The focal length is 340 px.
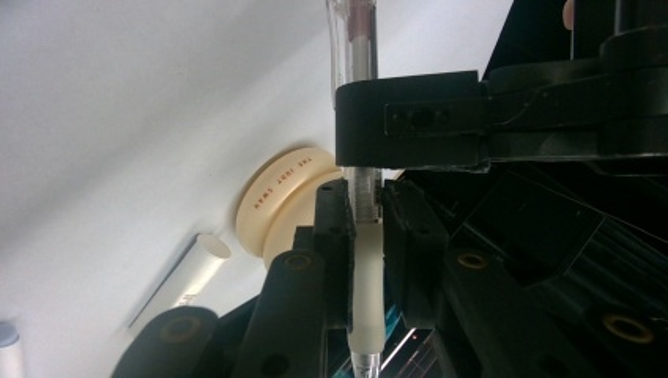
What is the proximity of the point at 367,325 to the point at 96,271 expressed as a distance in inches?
6.84

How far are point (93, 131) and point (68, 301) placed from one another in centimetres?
11.0

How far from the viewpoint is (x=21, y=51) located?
0.108 m

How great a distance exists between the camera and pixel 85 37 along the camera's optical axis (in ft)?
0.386

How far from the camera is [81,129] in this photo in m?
0.136

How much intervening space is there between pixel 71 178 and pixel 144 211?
4.7 cm

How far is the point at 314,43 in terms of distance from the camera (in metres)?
0.206

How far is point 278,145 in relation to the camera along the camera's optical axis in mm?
245

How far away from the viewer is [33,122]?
0.122 meters

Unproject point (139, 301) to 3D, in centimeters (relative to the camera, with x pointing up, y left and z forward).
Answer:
(-7.9, 13.6, 23.8)

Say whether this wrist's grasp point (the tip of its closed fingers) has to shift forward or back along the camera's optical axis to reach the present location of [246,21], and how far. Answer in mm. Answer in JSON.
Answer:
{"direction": "forward", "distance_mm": 49}

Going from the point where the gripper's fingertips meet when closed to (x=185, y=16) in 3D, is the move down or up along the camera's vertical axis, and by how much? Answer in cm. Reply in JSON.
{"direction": "up", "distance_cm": 7.7}

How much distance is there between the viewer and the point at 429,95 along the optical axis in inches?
2.67

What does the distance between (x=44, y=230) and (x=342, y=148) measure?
15.2cm

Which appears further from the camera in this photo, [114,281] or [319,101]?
[319,101]

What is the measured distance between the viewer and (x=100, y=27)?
0.119 m

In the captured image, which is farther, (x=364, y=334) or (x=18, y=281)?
(x=18, y=281)

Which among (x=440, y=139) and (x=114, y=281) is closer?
(x=440, y=139)

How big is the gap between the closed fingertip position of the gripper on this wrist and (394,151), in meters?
0.042

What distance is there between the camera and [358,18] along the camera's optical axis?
0.291ft

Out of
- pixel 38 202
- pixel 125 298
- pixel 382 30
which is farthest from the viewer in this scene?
pixel 382 30

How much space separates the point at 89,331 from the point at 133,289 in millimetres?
36

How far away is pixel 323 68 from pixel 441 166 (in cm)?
17.7

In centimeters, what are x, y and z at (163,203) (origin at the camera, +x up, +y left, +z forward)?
(-0.9, 9.8, 19.6)

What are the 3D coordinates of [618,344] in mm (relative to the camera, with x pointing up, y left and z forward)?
(-23, -42, 51)

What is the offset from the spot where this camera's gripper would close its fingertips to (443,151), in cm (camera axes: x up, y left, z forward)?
(1.4, -1.4, -4.2)

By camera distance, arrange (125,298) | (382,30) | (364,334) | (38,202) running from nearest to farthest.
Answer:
1. (364,334)
2. (38,202)
3. (125,298)
4. (382,30)
